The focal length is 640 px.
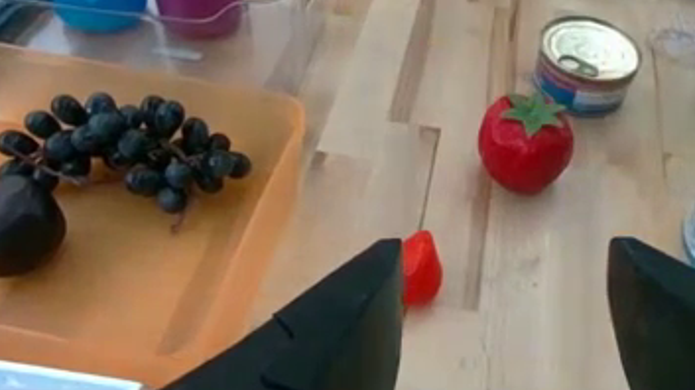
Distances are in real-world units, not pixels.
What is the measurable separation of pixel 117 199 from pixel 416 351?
221 millimetres

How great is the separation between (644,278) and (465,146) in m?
0.401

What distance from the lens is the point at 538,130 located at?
1.330 feet

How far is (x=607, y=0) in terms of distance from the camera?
2.004ft

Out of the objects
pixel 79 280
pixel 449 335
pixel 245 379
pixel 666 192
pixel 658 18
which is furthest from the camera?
pixel 658 18

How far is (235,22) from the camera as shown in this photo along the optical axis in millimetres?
569

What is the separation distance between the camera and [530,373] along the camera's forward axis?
0.363 metres

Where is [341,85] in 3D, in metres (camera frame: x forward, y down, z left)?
(0.525, -0.090, 0.003)

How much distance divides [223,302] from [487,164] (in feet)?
0.657

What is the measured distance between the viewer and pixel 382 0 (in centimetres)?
60.4

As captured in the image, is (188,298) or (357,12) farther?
(357,12)

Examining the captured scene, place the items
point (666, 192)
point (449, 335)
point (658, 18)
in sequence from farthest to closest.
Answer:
point (658, 18) > point (666, 192) > point (449, 335)

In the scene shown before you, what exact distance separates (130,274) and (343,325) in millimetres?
364

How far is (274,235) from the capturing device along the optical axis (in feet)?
1.371

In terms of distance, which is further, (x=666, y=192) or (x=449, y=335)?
(x=666, y=192)

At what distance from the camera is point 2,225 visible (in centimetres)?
37.9

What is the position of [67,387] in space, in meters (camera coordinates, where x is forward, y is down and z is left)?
(0.239, 0.065, 0.093)

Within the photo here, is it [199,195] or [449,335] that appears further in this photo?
[199,195]

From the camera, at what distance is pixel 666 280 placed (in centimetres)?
8.2

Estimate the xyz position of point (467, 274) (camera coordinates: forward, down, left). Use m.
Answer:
(0.406, 0.051, -0.078)

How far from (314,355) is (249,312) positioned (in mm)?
335

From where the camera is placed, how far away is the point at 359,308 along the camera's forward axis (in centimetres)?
7.8

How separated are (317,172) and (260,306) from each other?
0.111 m
